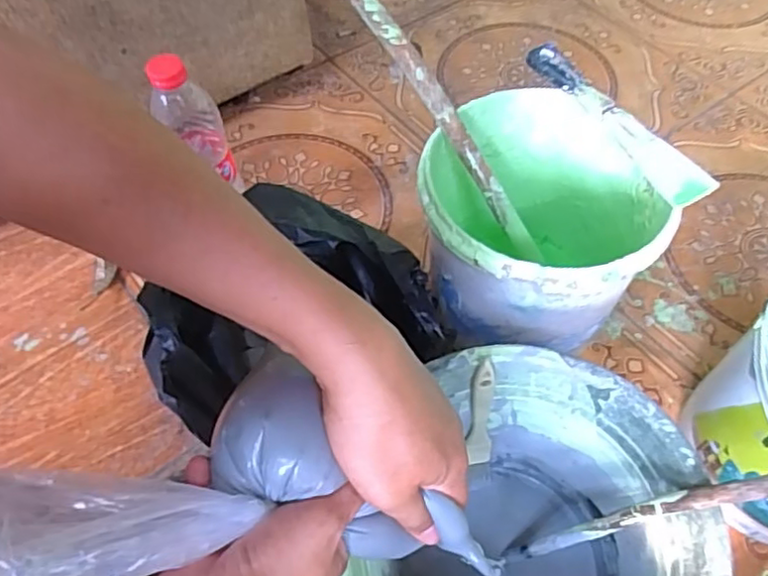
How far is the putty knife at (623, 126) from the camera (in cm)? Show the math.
Edge pixels: (529, 52), (702, 200)
Physical span across the view ~ 19.5 cm
Apparent span = sqrt((702 - 529)**2 + (200 - 52)**2) = 228 px
Focal length ~ 630 px
Depth = focal length * physical span / apparent span = 630 * 19.5 / 228 = 53.9 cm
